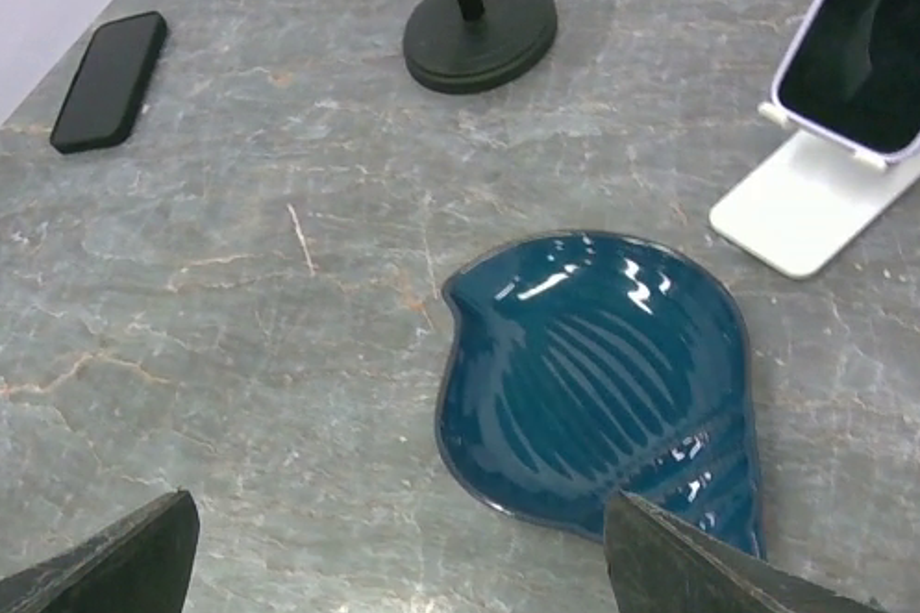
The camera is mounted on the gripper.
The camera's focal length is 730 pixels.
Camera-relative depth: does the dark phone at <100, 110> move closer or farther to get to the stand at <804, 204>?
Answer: closer
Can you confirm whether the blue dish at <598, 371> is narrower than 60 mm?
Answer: nope
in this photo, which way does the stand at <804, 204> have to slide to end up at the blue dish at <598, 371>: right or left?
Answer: left
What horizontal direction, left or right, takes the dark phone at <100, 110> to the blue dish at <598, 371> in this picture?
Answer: right
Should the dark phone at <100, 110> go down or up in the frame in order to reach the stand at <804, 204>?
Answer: down
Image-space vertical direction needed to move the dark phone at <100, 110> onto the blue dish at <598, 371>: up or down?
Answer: down
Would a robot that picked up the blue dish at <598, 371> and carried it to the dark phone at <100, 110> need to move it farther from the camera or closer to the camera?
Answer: farther
